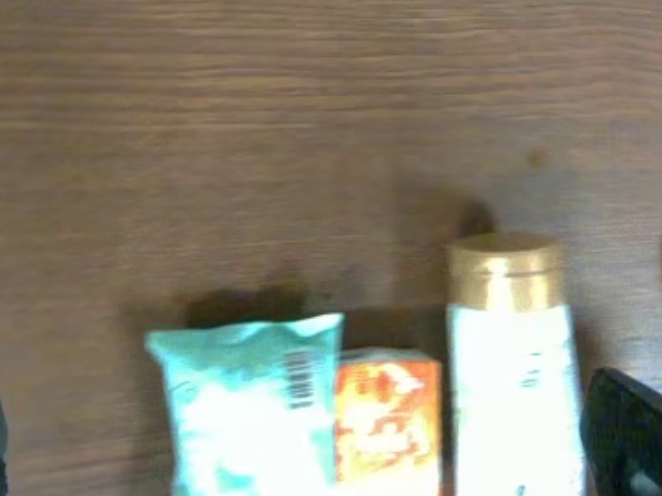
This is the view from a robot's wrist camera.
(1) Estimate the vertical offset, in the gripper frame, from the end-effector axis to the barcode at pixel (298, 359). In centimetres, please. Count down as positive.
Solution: 10.2
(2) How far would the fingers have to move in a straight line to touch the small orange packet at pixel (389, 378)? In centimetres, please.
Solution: 18.0
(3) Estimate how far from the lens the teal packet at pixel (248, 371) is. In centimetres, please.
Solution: 24.8
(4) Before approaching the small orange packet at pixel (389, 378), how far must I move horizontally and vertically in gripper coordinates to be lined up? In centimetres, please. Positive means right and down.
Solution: (4.0, 11.7)
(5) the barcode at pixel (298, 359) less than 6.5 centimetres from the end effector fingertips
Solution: Nope.
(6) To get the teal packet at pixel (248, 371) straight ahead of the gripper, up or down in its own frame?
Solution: down
